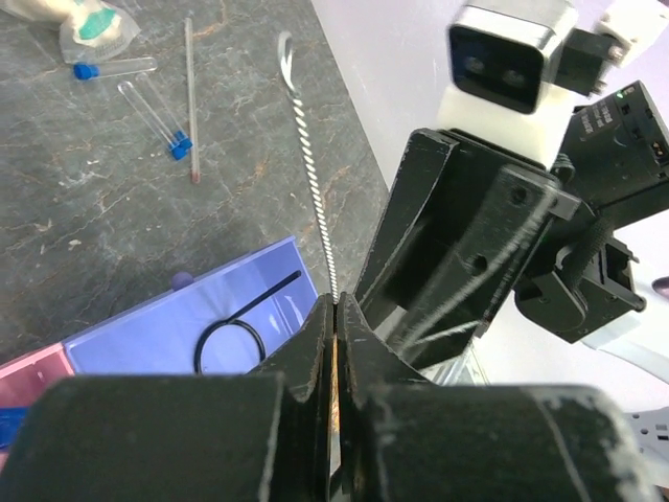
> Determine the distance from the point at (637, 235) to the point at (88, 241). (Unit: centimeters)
about 66.7 cm
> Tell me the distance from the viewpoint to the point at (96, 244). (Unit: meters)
about 0.349 m
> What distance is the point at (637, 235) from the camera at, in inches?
about 22.3 in
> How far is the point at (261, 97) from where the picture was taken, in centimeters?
about 53.9 cm
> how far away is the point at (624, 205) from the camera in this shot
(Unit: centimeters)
about 23.6 cm
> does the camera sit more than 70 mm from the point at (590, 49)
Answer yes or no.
yes
